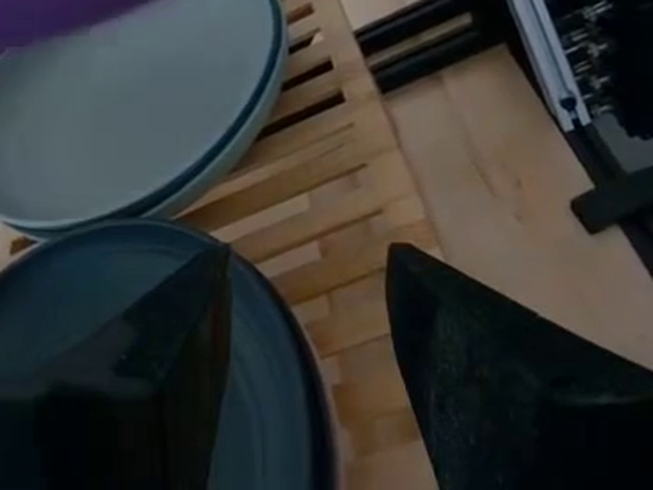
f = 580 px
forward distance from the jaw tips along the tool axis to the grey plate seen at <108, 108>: 22 centimeters.
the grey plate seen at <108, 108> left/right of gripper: Left.
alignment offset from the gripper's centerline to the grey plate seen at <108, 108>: 10 centimeters to the left; 2 centimeters down.
